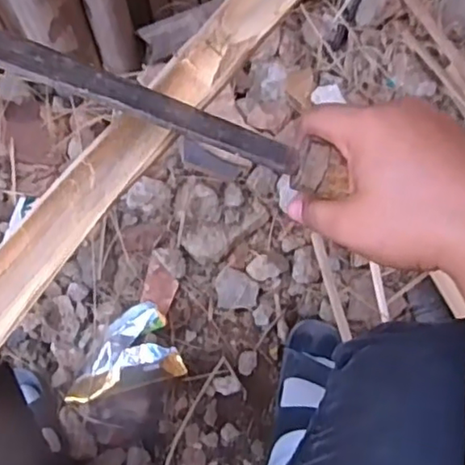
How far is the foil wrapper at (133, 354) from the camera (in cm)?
74.9
